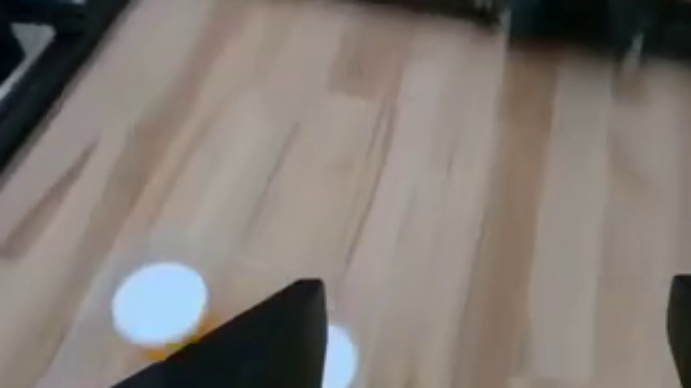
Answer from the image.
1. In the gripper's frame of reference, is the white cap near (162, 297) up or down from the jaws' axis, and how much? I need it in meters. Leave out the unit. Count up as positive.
-0.110
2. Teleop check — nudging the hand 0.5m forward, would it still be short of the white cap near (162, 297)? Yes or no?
no
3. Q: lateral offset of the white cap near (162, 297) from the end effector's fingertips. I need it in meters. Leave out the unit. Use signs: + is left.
+0.148
